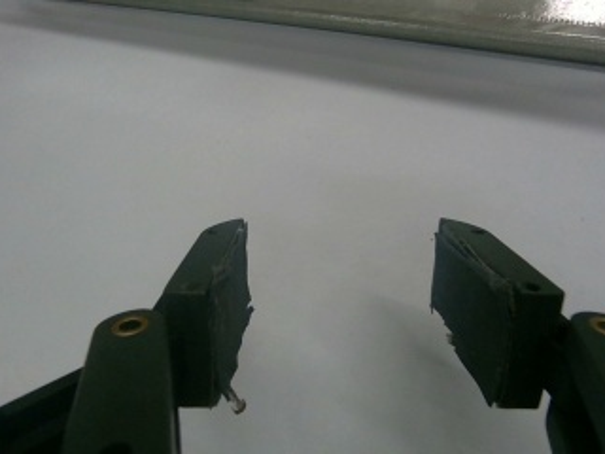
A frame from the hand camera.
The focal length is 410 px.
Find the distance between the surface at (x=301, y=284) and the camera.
The camera is separated from the surface at (x=301, y=284) by 13.5 centimeters.
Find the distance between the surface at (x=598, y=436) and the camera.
The camera is separated from the surface at (x=598, y=436) by 5.2 centimeters.
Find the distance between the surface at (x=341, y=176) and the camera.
The camera is separated from the surface at (x=341, y=176) by 16.1 centimeters.
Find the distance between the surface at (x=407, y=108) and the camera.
The camera is separated from the surface at (x=407, y=108) by 17.9 centimeters.
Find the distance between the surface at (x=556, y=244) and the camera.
The camera is separated from the surface at (x=556, y=244) by 12.9 centimeters.
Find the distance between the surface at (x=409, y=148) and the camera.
The camera is separated from the surface at (x=409, y=148) by 16.4 centimeters.
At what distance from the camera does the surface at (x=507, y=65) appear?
The estimated depth of the surface at (x=507, y=65) from the camera is 18.6 centimeters.
